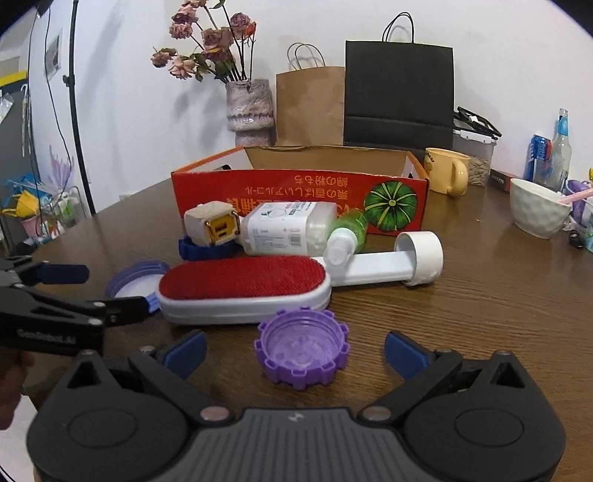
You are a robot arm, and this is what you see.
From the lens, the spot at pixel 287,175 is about 29.4 cm away.
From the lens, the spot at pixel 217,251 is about 24.6 cm away.
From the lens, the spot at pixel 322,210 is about 25.2 cm away.
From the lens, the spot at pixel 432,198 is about 41.9 cm away.
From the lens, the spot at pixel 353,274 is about 20.6 cm away.
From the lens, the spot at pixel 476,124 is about 44.9 cm away.
